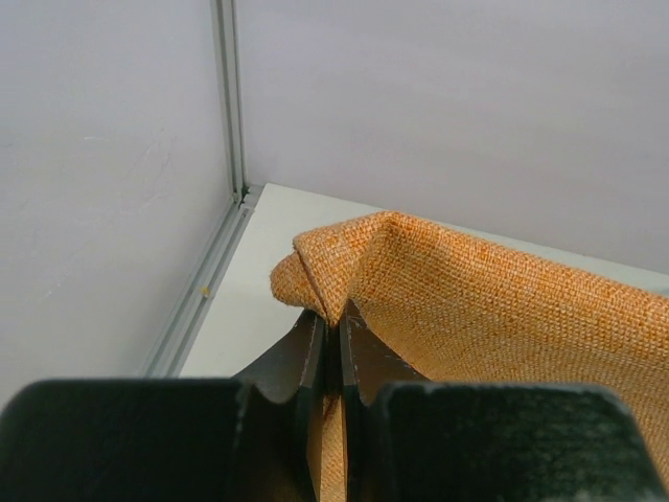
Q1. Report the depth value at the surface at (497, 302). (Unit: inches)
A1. 5.3 inches

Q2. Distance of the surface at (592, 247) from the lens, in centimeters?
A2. 84.0 centimeters

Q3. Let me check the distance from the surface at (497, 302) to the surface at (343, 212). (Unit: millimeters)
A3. 720 millimeters

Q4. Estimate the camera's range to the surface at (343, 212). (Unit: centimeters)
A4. 84.5 centimeters

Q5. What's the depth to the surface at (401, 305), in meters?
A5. 0.147 meters

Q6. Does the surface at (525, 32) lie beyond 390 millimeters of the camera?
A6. yes

